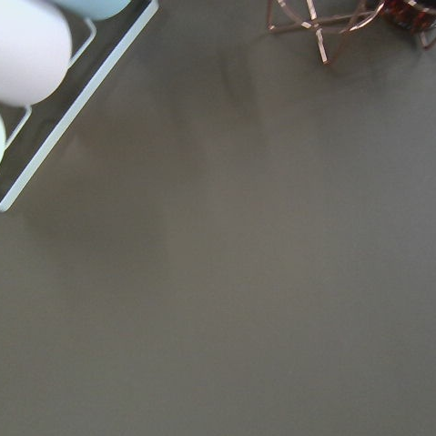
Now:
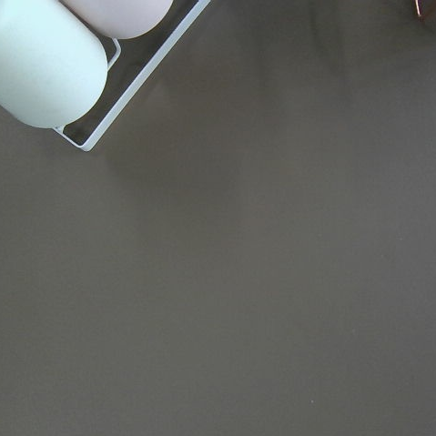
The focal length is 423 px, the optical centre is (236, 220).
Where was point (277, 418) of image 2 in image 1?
out of view
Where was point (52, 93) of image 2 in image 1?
out of view
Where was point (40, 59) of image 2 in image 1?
out of view
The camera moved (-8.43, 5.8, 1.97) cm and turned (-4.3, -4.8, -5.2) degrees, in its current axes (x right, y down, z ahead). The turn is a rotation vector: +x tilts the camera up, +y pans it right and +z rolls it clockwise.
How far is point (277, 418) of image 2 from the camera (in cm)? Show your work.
Same point in image 1: out of view, so can't triangulate
Depth by eye: about 33.5 cm
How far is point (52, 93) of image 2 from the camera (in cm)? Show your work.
Same point in image 1: out of view, so can't triangulate
Depth by eye: about 25.2 cm
